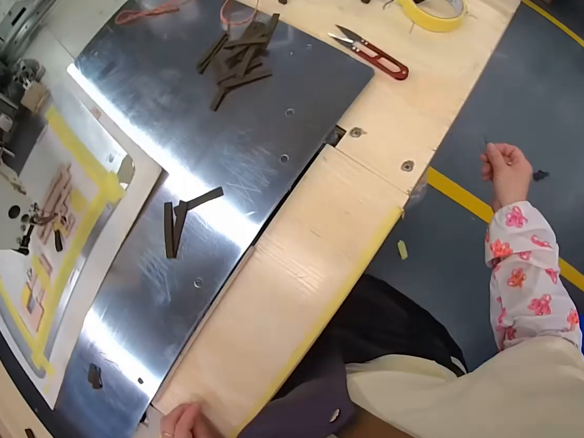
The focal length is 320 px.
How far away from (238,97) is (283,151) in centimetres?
8.8

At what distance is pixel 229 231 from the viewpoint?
0.33 m

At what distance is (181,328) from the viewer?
32.6 cm

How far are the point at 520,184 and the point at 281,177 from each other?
30.5 centimetres

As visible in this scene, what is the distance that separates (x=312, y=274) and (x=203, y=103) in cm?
23.2

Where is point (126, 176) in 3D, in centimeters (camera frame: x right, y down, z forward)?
(-20.6, -4.4, 35.3)

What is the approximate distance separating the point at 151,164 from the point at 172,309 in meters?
0.16

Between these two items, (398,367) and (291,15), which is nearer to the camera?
(398,367)

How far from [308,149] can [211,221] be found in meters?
0.13

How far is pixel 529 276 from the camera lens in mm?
296

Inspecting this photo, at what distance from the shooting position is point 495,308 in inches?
13.16

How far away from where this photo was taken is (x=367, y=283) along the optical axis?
0.52 m

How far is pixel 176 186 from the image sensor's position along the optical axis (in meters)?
0.34

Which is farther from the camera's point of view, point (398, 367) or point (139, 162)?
point (139, 162)

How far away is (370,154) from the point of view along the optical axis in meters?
0.33

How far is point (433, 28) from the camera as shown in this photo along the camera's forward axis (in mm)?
341

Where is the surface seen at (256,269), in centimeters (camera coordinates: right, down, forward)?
(-3.8, 5.2, 33.1)

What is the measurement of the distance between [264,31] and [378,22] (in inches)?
5.93

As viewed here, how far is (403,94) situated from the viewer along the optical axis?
0.33 metres

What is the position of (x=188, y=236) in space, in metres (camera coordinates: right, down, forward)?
(-0.113, 0.021, 0.335)
